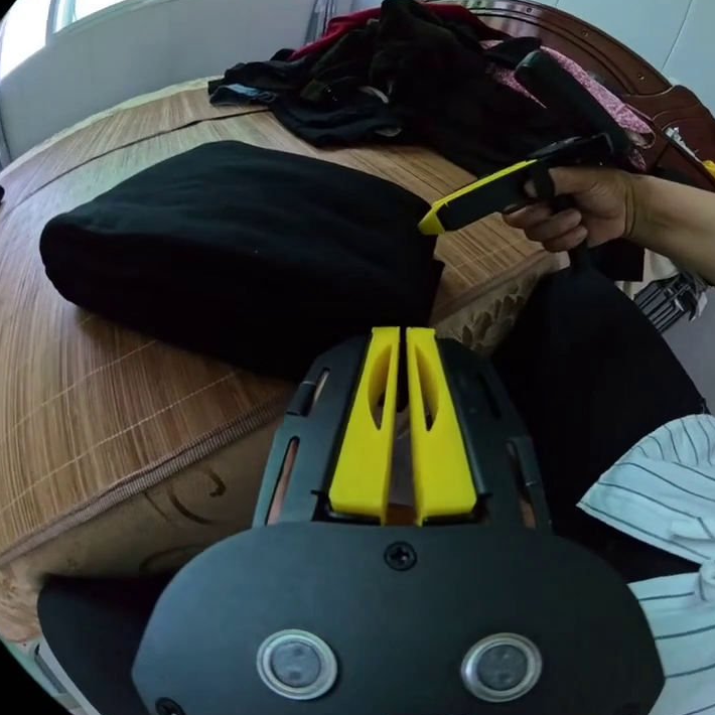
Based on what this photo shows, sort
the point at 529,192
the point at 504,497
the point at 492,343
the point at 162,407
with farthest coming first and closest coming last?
1. the point at 492,343
2. the point at 162,407
3. the point at 529,192
4. the point at 504,497

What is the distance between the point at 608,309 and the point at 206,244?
41.4 cm

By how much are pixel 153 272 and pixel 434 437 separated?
0.695ft

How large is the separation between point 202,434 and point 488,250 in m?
0.371

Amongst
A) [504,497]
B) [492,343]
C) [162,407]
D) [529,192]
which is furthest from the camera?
[492,343]

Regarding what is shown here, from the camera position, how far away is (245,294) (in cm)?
18.1

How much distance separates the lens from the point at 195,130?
1.528ft

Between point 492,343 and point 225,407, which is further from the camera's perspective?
point 492,343

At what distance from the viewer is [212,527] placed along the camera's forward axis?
205mm

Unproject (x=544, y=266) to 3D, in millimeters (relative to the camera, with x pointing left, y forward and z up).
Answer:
(-278, 352, 135)

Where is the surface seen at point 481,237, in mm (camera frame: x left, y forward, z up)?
(-167, 341, 165)

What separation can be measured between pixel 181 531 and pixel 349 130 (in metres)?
0.659

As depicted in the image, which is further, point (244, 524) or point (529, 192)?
point (244, 524)

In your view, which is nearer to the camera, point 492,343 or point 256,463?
point 256,463

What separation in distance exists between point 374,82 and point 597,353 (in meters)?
0.747

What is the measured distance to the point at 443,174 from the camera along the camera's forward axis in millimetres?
441

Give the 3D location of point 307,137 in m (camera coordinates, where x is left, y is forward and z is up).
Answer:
(0.112, 0.447, 0.417)

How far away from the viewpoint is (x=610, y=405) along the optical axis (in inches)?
8.11

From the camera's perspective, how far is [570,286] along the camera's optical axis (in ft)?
1.006

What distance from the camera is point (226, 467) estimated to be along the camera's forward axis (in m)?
0.194

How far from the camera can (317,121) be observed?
0.472 meters

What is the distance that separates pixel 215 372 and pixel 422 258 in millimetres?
187

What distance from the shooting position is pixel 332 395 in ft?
0.297
